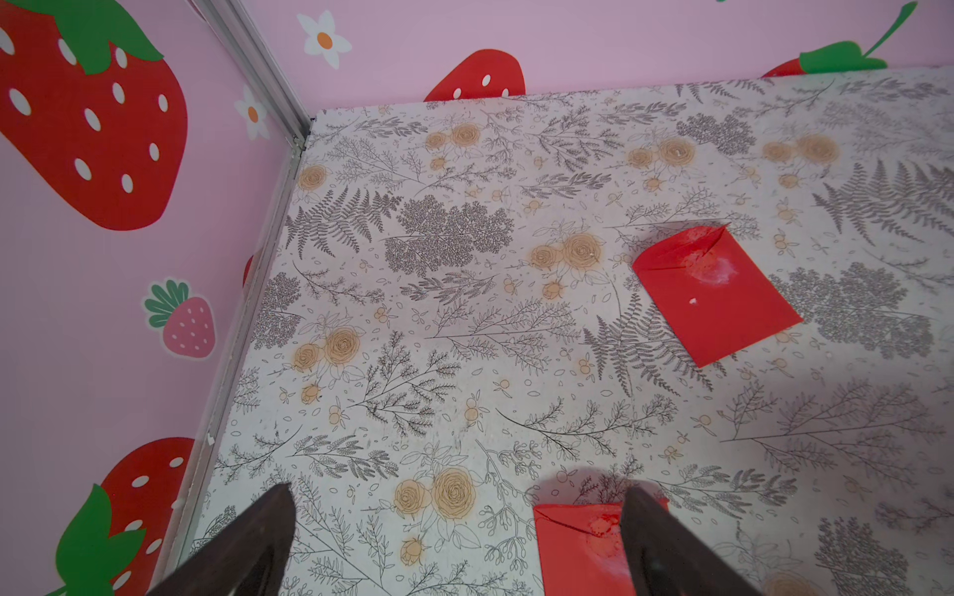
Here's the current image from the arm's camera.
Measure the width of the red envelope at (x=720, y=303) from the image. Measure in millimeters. 102
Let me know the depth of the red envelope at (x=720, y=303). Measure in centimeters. 31.1
